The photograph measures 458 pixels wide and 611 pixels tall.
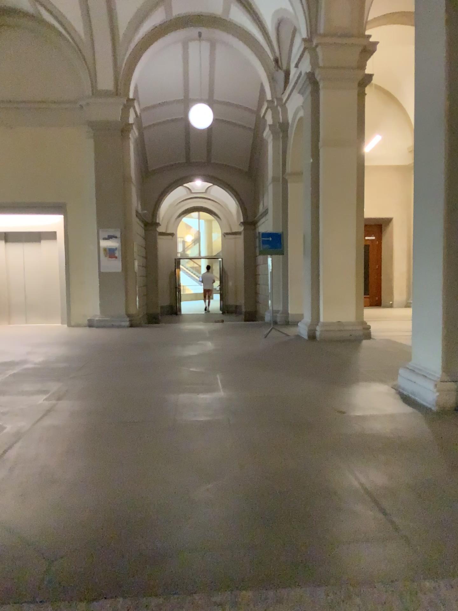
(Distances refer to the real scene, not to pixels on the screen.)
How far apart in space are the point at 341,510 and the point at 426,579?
54 centimetres

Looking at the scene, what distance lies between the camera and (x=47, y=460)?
2.97m

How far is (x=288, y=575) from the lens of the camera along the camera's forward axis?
182 cm

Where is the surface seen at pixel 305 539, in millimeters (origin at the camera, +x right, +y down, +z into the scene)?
(306, 957, 2055)

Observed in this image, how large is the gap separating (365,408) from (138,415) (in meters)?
1.77

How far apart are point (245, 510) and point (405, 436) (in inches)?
57.6

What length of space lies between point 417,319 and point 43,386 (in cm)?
347

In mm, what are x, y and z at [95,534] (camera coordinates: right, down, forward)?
(-565, 970, 2125)

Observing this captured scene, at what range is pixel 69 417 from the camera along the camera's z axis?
381cm

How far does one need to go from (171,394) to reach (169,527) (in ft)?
7.75

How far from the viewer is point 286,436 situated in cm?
333

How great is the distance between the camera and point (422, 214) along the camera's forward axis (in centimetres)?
418

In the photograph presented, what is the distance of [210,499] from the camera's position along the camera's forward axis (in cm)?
243

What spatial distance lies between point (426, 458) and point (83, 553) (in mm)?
1955

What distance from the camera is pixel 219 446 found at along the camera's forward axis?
124 inches

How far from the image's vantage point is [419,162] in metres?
4.20

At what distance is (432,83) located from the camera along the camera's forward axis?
13.2 ft

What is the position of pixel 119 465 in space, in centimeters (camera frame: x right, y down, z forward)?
(-63, 92, 288)
